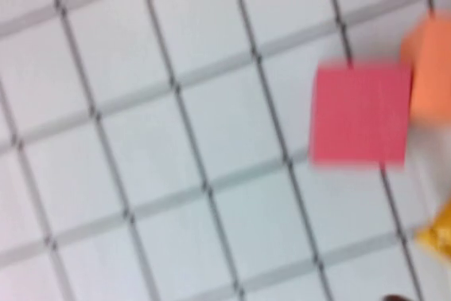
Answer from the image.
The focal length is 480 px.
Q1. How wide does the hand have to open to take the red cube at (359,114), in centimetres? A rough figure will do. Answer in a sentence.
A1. The red cube at (359,114) is roughly 4 cm across.

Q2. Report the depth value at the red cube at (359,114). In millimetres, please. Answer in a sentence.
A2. Looking through the camera, the red cube at (359,114) is about 187 mm away.

